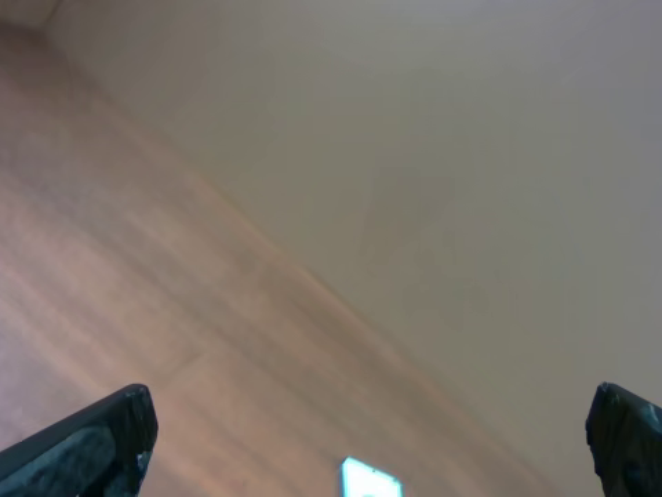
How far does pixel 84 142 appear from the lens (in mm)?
508

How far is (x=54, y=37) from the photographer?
25.55 inches

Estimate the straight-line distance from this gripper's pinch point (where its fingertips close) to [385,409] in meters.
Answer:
0.446

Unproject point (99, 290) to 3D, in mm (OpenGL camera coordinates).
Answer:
(-177, -33, -363)

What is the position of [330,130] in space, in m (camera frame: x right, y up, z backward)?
(0.000, 0.156, -0.596)

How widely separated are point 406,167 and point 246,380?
1.110 feet

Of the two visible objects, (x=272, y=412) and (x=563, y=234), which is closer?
(x=272, y=412)

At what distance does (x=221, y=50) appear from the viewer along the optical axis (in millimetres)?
601

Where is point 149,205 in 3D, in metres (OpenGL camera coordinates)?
(-0.194, 0.047, -0.505)

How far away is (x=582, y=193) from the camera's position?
1.777ft

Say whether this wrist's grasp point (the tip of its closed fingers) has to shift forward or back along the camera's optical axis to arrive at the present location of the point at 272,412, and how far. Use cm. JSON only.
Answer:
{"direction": "forward", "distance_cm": 29.3}

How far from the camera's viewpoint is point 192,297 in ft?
1.423

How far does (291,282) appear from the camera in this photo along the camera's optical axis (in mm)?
594

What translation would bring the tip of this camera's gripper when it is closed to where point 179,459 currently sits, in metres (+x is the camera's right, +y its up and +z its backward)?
(-0.106, -0.102, -0.204)

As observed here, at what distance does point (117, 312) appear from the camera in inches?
14.12

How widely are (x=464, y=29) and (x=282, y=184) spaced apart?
306 millimetres

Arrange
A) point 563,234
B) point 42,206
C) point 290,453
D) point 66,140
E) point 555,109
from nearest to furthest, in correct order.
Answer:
1. point 290,453
2. point 42,206
3. point 66,140
4. point 555,109
5. point 563,234

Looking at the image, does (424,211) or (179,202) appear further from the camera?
(424,211)

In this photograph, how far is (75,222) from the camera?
1.316 feet

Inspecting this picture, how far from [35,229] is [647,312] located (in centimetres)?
68.9

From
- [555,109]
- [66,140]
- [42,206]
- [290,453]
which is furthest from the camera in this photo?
[555,109]

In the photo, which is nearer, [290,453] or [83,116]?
[290,453]

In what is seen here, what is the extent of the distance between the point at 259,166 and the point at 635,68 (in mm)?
486

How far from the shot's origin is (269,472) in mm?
336

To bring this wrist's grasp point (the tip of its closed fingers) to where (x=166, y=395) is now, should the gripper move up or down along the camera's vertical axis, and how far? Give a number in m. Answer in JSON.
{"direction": "down", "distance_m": 0.070}

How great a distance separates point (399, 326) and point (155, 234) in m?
0.352

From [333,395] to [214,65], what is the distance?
447 mm
